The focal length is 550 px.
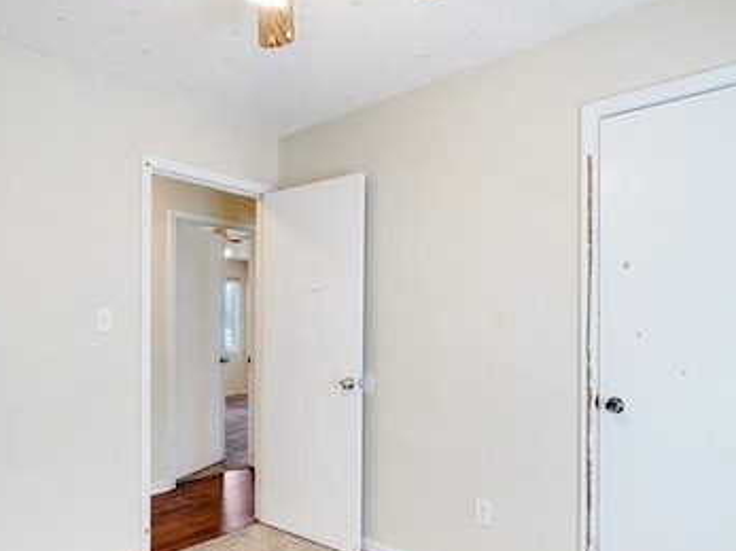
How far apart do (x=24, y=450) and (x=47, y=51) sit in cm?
167

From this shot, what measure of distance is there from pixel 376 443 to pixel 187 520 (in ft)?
4.38

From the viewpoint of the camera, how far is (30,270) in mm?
2270

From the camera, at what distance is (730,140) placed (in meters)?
1.91

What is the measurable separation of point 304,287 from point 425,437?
1.04 m

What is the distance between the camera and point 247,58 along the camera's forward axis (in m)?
2.42

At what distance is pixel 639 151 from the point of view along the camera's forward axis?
209 cm

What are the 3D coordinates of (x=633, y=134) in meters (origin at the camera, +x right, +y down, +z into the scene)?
(0.96, -0.50, 2.11)

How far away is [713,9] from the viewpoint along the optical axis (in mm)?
1980

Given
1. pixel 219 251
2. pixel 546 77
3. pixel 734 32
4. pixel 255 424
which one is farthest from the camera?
pixel 219 251

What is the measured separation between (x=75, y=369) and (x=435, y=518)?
5.82 ft

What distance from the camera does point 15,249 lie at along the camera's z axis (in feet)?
7.33

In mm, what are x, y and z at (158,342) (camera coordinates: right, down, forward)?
(-1460, 474, 3750)

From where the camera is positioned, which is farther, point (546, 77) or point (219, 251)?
point (219, 251)

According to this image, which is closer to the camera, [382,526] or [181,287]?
[382,526]

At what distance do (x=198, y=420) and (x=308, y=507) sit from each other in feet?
5.53

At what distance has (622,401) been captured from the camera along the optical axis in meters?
2.04

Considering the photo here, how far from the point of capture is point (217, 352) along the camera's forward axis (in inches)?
175

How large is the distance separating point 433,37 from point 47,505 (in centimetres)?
252

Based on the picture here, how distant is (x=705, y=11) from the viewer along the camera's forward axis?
1996 mm

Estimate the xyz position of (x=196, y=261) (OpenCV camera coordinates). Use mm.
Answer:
(-1362, -92, 4334)

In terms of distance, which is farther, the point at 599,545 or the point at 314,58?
the point at 314,58

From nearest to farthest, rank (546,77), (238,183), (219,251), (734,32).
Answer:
(734,32), (546,77), (238,183), (219,251)
